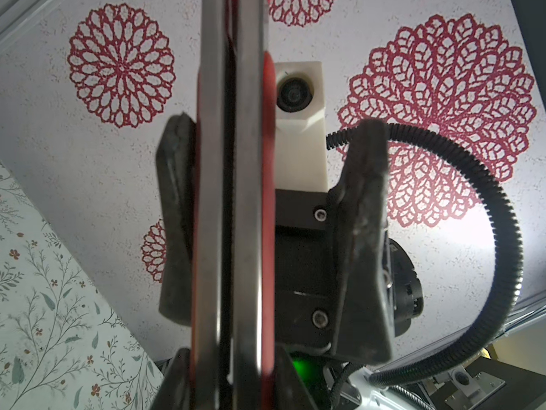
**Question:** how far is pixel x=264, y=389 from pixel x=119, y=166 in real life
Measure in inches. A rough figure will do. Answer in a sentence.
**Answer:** The estimated distance from pixel x=264, y=389 to pixel x=119, y=166 is 23 inches.

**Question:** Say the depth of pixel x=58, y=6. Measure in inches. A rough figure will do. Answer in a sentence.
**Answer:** Looking through the camera, pixel x=58, y=6 is about 18 inches away.

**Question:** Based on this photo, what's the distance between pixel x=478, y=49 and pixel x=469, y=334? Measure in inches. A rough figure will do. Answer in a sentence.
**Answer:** Pixel x=478, y=49 and pixel x=469, y=334 sit about 25 inches from each other.

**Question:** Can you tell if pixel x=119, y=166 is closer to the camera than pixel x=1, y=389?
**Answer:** No

